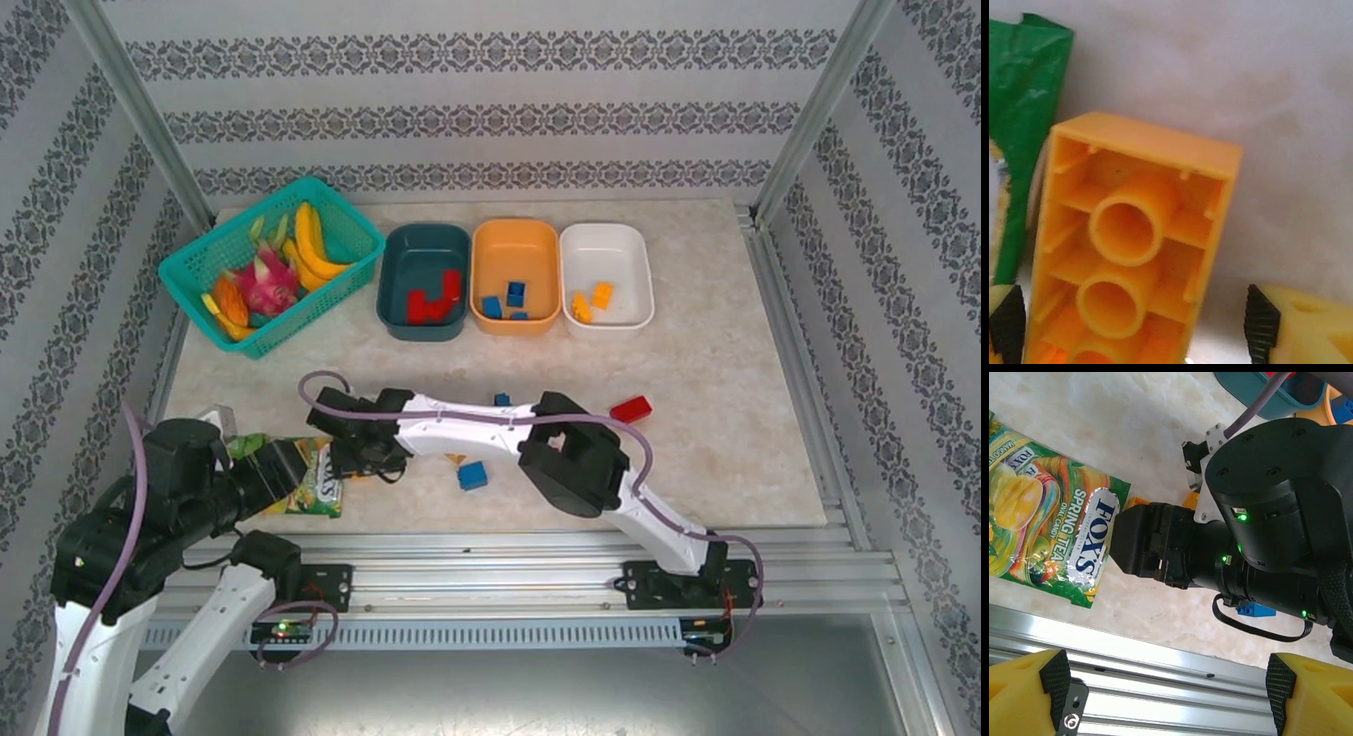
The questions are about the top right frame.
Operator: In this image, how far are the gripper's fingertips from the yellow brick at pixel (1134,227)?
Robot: Roughly 2.3 centimeters.
